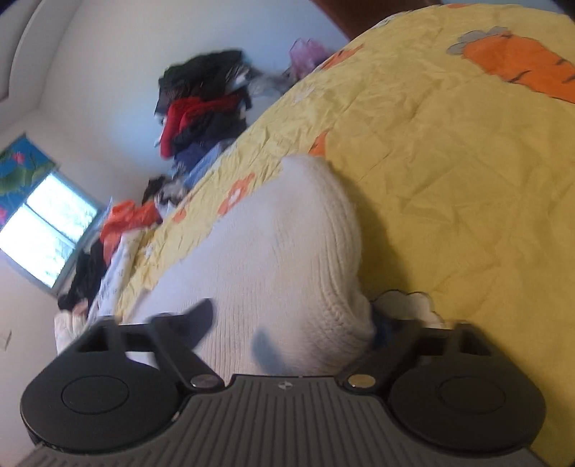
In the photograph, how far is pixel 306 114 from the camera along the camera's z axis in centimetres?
41.0

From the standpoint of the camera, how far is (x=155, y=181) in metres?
2.671

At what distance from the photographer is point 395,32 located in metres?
0.352

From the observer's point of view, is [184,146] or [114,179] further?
[114,179]

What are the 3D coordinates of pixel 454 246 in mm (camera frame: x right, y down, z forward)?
(90, 3, 122)

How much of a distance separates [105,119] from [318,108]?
112.29 inches

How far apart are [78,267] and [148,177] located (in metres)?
1.934

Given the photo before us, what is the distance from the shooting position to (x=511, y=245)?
3.76 inches

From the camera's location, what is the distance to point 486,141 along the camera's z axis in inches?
5.16

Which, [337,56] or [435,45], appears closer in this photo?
[435,45]

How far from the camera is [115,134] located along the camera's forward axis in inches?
90.24

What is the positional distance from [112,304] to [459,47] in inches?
36.48

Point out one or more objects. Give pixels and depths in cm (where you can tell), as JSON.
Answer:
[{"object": "bright window", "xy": [50, 234]}, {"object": "orange plastic bag", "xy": [125, 219], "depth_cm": 104.8}, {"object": "wrinkled yellow quilt", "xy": [449, 187], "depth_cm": 14.1}]

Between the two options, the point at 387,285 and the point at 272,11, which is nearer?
the point at 387,285

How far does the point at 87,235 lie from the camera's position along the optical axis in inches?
82.09

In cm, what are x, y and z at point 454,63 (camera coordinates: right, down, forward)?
(18.0, -18.8, 19.4)

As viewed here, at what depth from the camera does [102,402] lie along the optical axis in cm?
4.0

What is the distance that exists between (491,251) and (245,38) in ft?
7.821
